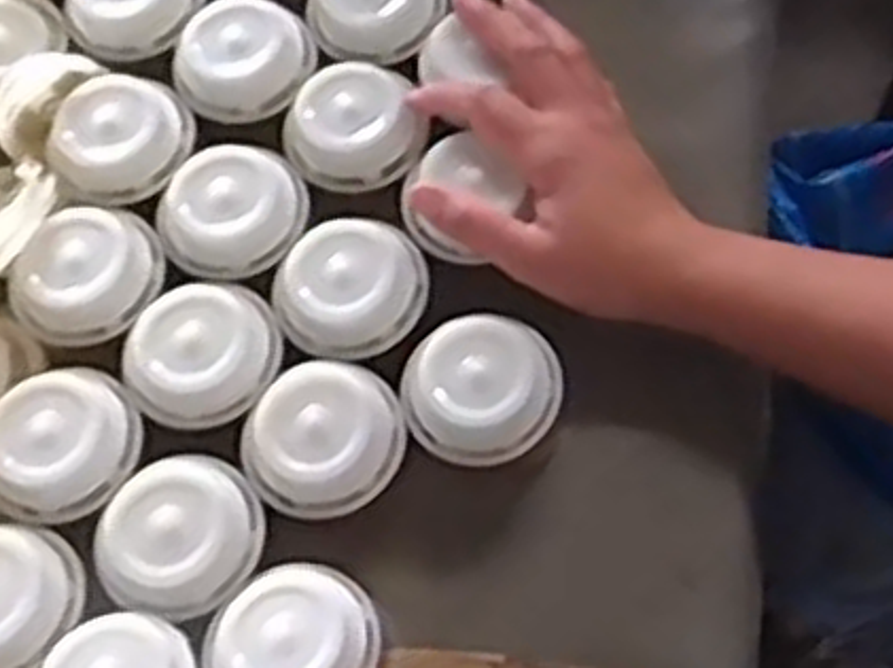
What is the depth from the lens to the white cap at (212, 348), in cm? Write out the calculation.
Edges: (121, 356), (282, 356)
Actual span across the line of sight ≈ 6.7 cm
Span in pixels = 282 − 121 = 161 px
Focal length ≈ 1300 px
Depth = focal length × actual span / span in pixels = 1300 × 6.7 / 161 = 54.1 cm
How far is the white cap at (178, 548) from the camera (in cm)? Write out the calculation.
Edges: (93, 538), (264, 538)
Actual span across the line of sight ≈ 6.8 cm
Span in pixels = 264 − 93 = 171 px
Depth = focal length × actual span / span in pixels = 1300 × 6.8 / 171 = 51.7 cm
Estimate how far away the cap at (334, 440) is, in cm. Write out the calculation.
Edges: (240, 440), (407, 440)
Actual span across the line of sight ≈ 6.9 cm
Span in pixels = 407 − 240 = 167 px
Depth = focal length × actual span / span in pixels = 1300 × 6.9 / 167 = 53.7 cm
